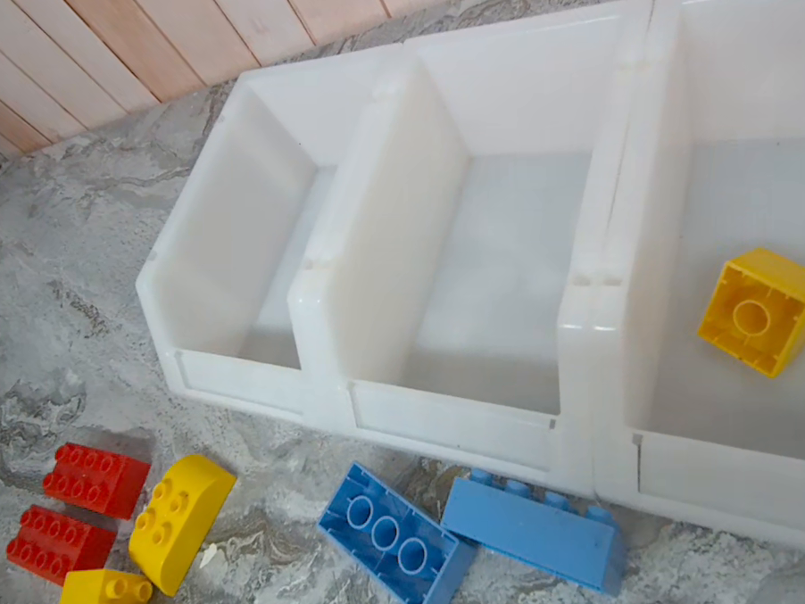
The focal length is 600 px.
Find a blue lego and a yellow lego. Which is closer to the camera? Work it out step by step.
Blue lego: pixel (415, 557), depth ≈ 25.0 cm
Yellow lego: pixel (772, 297), depth ≈ 21.8 cm
Compare the depths: 21.8 < 25.0
Closer: yellow lego
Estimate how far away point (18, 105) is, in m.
0.672
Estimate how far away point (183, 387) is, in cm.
33.3
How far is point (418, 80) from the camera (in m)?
0.296
